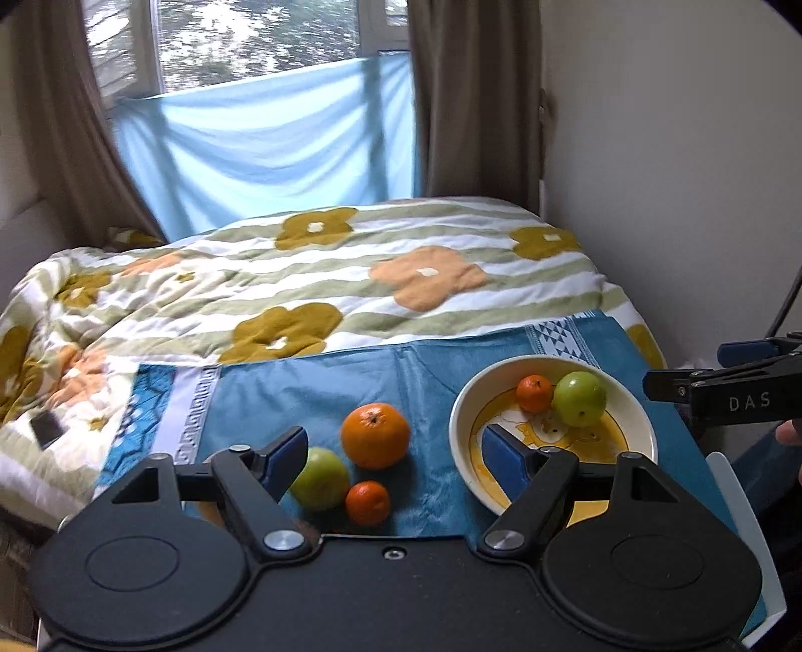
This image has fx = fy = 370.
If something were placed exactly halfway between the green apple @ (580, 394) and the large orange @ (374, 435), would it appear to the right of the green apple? no
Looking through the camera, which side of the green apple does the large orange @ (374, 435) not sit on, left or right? right
